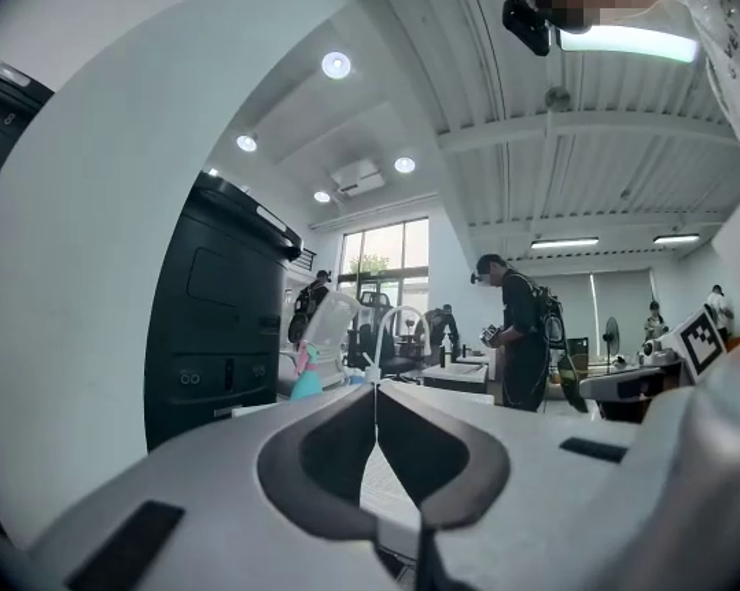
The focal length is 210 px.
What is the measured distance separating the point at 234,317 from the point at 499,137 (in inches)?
87.62

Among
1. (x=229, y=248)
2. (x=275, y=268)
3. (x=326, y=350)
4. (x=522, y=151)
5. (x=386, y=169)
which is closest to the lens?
(x=229, y=248)

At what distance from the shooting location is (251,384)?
1.842 feet

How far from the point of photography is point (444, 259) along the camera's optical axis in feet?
15.927

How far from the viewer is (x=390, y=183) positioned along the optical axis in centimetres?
530.5

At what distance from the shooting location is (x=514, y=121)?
4.072 feet

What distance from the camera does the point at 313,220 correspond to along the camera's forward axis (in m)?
6.859

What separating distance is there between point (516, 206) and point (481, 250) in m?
1.424

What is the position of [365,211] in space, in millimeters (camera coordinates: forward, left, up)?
(5888, 124, 2504)

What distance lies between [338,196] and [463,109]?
5269 millimetres

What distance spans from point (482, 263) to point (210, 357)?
1637 mm

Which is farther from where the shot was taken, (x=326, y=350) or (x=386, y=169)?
(x=386, y=169)

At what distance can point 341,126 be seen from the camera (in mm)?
3714

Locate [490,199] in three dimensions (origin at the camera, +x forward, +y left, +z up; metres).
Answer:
(2.462, -1.681, 1.321)

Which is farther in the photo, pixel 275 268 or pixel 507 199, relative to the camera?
pixel 507 199

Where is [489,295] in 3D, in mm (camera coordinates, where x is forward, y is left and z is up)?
(4194, -2627, -20)

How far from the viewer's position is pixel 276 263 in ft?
2.218

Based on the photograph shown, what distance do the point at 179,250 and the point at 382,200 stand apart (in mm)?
5861

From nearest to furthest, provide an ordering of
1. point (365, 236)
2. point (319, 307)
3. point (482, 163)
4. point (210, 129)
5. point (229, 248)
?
point (210, 129) → point (229, 248) → point (319, 307) → point (482, 163) → point (365, 236)

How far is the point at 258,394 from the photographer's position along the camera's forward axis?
0.586m

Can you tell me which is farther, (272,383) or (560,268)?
(560,268)

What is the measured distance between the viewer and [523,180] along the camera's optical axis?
1.970 metres

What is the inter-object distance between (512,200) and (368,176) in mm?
3822
